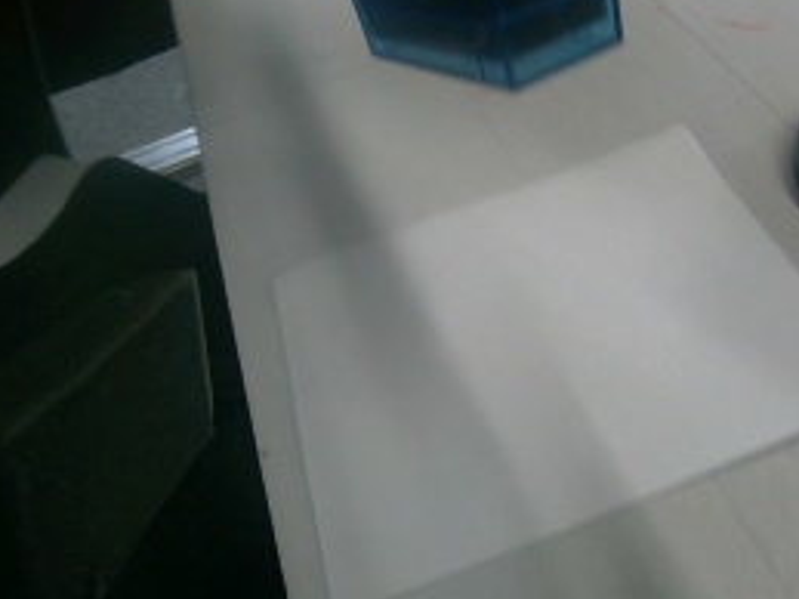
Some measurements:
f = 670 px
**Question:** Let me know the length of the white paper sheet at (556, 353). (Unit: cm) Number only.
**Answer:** 15.0

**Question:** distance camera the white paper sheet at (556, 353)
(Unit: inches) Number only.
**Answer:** 7.5

